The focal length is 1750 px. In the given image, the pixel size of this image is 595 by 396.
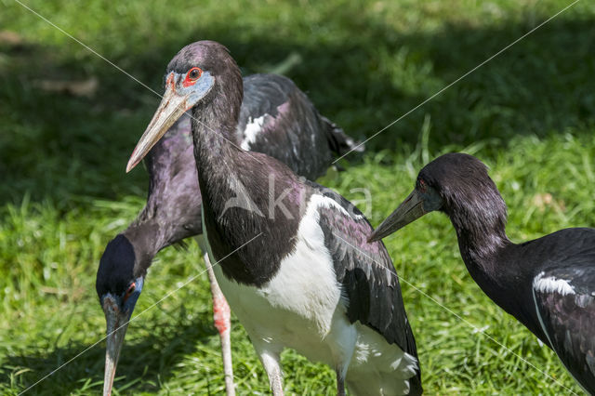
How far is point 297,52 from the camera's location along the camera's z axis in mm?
14539

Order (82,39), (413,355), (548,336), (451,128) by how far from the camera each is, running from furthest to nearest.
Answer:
(82,39)
(451,128)
(413,355)
(548,336)

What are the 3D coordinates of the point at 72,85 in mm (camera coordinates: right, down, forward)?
(-1875, -931, 14516)

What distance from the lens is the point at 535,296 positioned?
20.1 ft

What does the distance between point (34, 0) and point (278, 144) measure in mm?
8755

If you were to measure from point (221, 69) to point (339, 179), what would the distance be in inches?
177

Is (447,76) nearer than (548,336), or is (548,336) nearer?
(548,336)

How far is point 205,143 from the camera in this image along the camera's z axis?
656cm

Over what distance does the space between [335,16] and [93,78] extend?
91.2 inches

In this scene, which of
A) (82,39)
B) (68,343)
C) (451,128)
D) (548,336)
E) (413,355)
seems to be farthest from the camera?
(82,39)

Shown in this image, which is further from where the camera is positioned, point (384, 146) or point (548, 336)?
point (384, 146)

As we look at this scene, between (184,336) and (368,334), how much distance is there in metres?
1.96

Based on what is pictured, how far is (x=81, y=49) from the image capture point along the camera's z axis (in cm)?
1554

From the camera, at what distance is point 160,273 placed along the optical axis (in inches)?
403

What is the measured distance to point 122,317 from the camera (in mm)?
7445

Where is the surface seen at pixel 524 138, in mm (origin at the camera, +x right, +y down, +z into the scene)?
(1502, -390, 11539)

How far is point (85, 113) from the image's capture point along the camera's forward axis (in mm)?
13695

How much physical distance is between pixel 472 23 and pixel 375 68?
156 centimetres

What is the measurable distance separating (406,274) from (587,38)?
5.18 m

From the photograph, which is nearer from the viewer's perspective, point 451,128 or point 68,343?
point 68,343

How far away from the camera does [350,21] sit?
50.6 feet

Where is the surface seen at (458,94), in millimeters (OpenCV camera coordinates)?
(1174, -755, 12711)

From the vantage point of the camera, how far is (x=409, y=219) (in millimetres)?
6840
